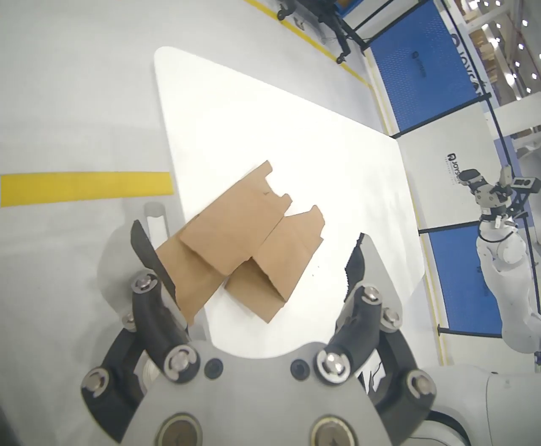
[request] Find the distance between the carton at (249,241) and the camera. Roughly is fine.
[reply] 9 in
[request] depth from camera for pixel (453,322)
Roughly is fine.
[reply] 103 in
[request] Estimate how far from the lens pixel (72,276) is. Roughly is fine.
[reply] 23 in
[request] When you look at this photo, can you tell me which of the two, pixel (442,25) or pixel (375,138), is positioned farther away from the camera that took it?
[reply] pixel (442,25)
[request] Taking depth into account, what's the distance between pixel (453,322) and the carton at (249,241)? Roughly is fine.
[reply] 151 in
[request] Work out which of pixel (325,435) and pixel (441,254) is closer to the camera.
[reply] pixel (325,435)
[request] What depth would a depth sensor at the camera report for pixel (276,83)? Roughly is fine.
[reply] 56 in
